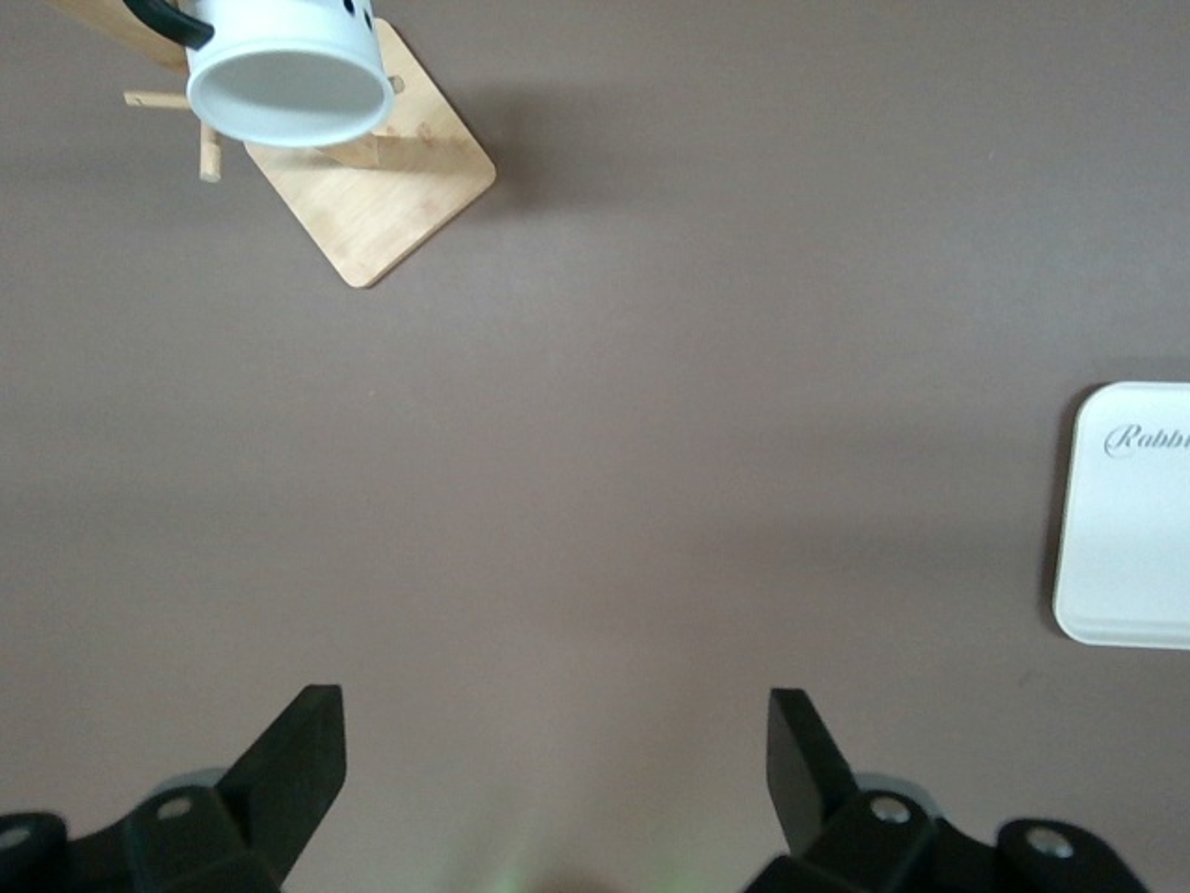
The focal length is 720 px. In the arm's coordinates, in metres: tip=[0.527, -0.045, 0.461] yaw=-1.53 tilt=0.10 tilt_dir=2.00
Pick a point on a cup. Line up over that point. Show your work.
Cup: at (287, 73)
Spot straight below the gripper: (641, 457)
Offset right in the picture: about -0.154 m
Offset up in the picture: about 0.220 m
Picture right, in the arm's axes = (cos(yaw), sin(yaw)) = (cos(-1.53), sin(-1.53)) = (0.041, -0.999)
Picture up, in the arm's axes = (-sin(yaw), cos(yaw)) = (0.999, 0.041)
Move = offset right * picture right + offset up * picture up = -0.154 * (0.041, -0.999) + 0.220 * (0.999, 0.041) = (0.213, 0.163) m
Target = tip + move = (0.527, -0.045) + (0.213, 0.163) = (0.740, 0.118) m
Length of the move = sqrt(0.213^2 + 0.163^2) = 0.268 m
Lined up to begin with (within 0.02 m)? 0.268 >= 0.02, so no
